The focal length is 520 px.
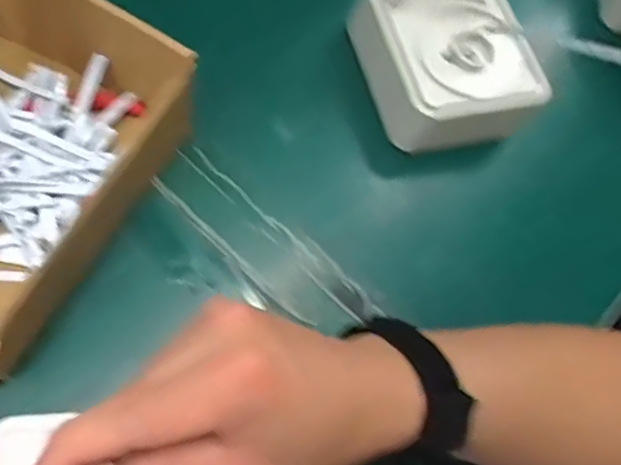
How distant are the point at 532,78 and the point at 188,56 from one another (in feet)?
0.754

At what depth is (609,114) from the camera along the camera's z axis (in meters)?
0.458

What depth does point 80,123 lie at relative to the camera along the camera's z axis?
32.8 centimetres

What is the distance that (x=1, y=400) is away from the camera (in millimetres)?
263

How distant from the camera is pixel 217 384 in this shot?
0.177 m

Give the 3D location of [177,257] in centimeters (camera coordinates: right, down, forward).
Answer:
(-8.6, 1.7, 32.6)

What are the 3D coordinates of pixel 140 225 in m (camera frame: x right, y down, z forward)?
(-0.111, -0.005, 0.325)

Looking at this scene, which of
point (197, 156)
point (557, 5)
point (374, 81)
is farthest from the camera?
point (557, 5)

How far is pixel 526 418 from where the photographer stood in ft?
0.954

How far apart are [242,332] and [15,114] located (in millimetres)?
237

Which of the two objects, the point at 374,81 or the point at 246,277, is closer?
the point at 246,277

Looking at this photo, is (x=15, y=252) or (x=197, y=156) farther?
(x=197, y=156)

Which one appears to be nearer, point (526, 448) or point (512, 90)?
point (526, 448)

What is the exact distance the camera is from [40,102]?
32.6 centimetres

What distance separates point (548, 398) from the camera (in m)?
0.293

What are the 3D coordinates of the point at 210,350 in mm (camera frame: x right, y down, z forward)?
(-36, 42, 180)

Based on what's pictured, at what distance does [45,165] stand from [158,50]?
98 millimetres

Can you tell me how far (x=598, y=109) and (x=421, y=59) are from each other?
0.543 ft

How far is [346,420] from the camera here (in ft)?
0.656

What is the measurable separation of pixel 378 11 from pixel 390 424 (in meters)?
0.288

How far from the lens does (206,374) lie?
0.580 ft

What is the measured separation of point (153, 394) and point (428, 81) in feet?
0.928

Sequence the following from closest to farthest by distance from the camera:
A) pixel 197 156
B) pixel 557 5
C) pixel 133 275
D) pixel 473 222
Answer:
1. pixel 133 275
2. pixel 197 156
3. pixel 557 5
4. pixel 473 222
